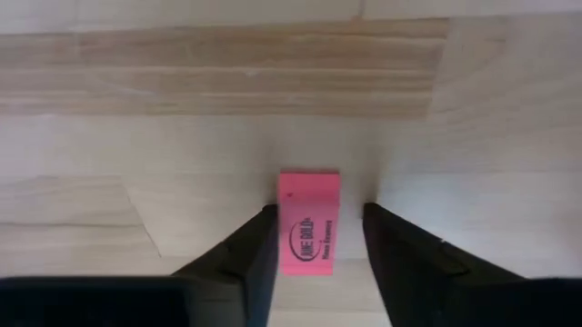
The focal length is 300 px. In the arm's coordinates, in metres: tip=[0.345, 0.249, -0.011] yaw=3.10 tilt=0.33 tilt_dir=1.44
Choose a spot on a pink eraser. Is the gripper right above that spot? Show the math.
Pink eraser: at (309, 218)
Where the gripper would land: (320, 215)
Offset right in the picture ≈ -0.004 m
Offset up in the picture ≈ 0.008 m
Picture right, in the arm's axes = (cos(yaw), sin(yaw)) = (cos(3.10), sin(3.10)) = (-0.999, 0.042)
Picture up, in the arm's axes = (-sin(yaw), cos(yaw)) = (-0.042, -0.999)
Move = offset right · picture right + offset up · picture up = -0.004 · (-0.999, 0.042) + 0.008 · (-0.042, -0.999) = (0.004, -0.008) m
New position = tip + move = (0.345, 0.249) + (0.004, -0.008) = (0.349, 0.241) m
Distance to move = √(0.004² + (-0.008)²) = 0.009 m
Lined up (within 0.02 m)? 0.009 < 0.02, so yes
